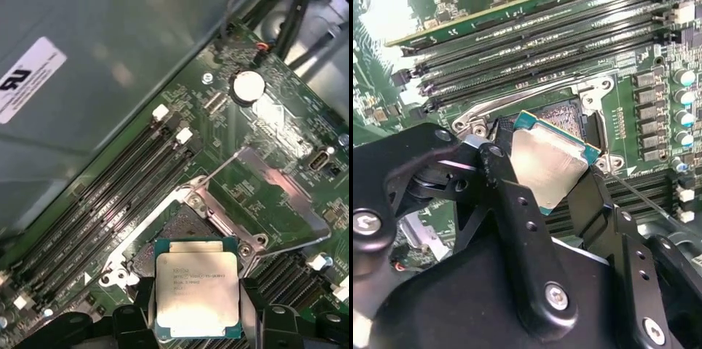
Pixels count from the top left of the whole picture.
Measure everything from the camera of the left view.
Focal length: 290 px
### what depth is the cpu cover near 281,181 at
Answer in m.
0.192

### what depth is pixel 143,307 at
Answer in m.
0.119

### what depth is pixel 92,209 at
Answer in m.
0.194

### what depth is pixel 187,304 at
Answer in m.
0.150

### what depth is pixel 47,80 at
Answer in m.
0.095

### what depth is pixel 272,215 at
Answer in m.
0.193

